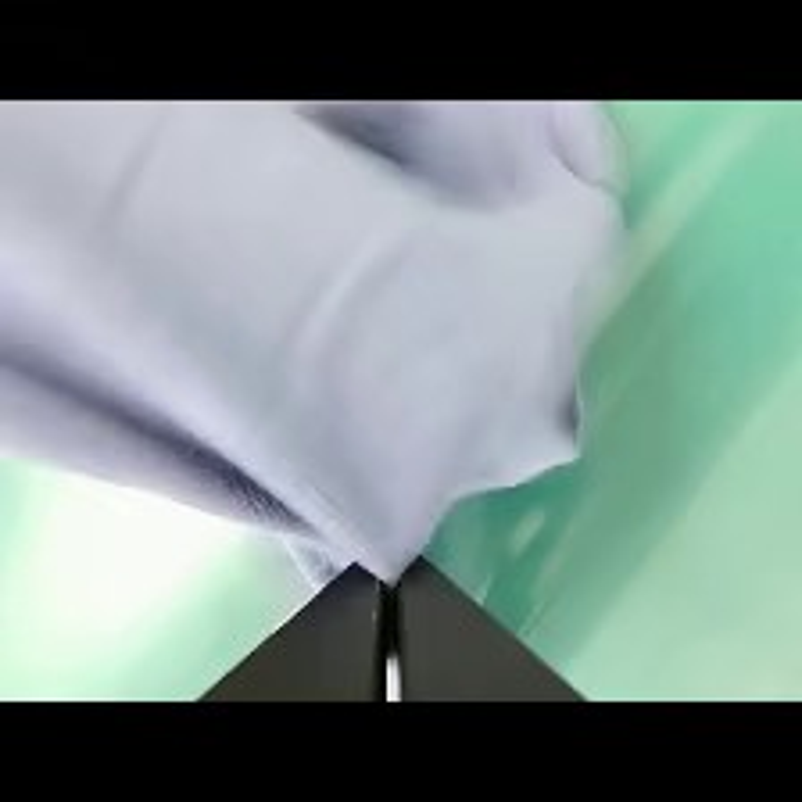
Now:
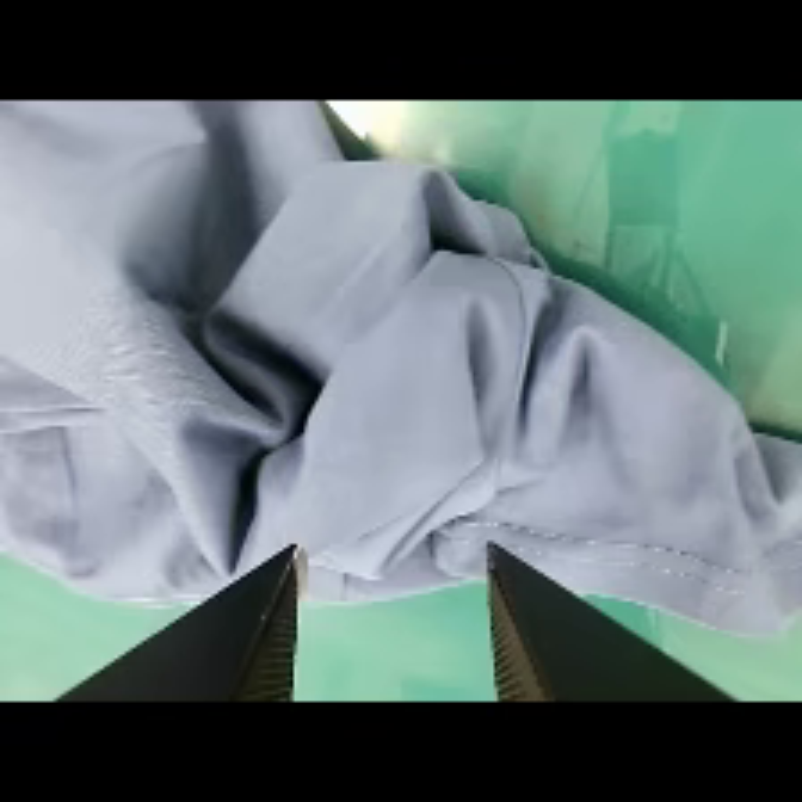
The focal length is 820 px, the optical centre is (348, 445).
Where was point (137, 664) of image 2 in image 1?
on the gripper
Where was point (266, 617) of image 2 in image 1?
on the gripper
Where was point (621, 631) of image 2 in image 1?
on the gripper
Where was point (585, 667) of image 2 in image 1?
on the gripper
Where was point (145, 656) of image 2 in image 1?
on the gripper
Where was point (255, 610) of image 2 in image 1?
on the gripper
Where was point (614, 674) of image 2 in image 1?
on the gripper
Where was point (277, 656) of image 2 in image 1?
on the gripper
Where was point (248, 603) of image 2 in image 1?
on the gripper
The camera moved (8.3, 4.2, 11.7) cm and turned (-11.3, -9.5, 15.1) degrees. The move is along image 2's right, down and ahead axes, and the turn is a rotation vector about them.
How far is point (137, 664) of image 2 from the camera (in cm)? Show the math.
In image 1: it moves with the camera, so can't triangulate
Depth by eye ≈ 11.3 cm
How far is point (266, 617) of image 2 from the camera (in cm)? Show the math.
In image 1: it moves with the camera, so can't triangulate
Depth by eye ≈ 13.4 cm
